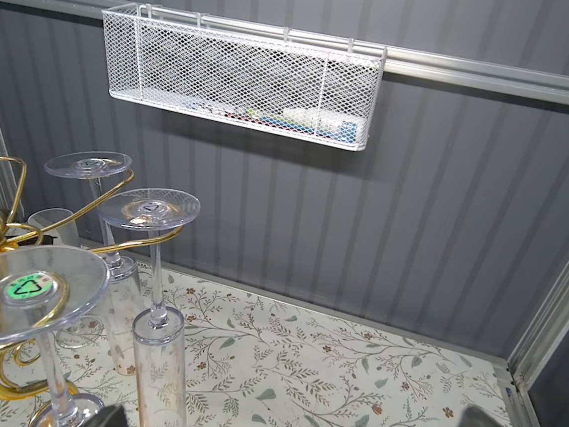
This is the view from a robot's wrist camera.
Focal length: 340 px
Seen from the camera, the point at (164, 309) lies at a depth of 30 centimeters.
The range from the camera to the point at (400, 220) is 60 centimeters.
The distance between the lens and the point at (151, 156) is 70 centimeters.
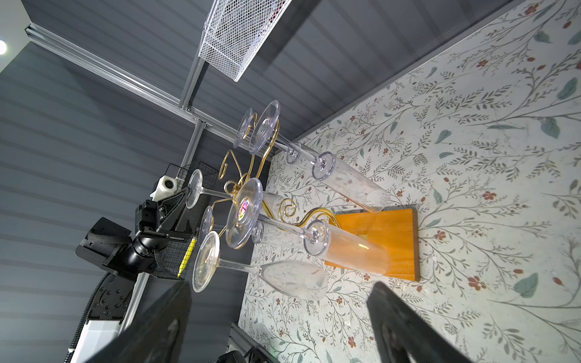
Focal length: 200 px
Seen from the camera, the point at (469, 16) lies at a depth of 44 centimeters.
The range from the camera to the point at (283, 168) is 92 centimeters.
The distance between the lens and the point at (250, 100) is 79 centimeters.
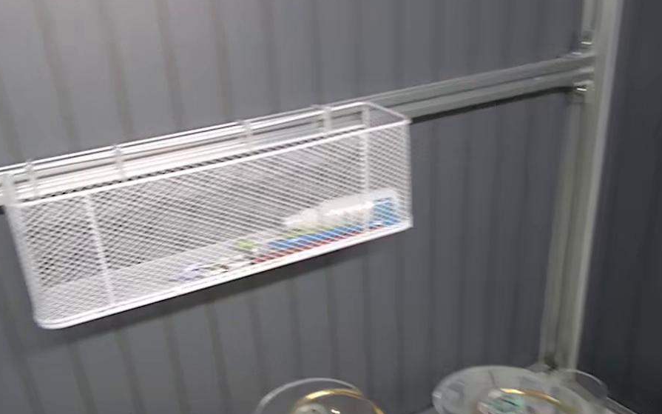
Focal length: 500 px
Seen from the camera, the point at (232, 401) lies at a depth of 64 centimeters.
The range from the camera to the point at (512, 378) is 31 centimeters.
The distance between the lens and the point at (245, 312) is 63 centimeters.
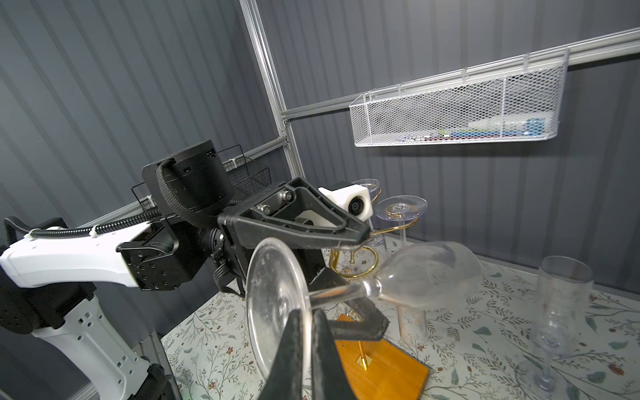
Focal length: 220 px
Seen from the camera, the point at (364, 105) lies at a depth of 57 centimeters.
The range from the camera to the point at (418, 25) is 52 centimeters.
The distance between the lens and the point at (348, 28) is 64 centimeters.
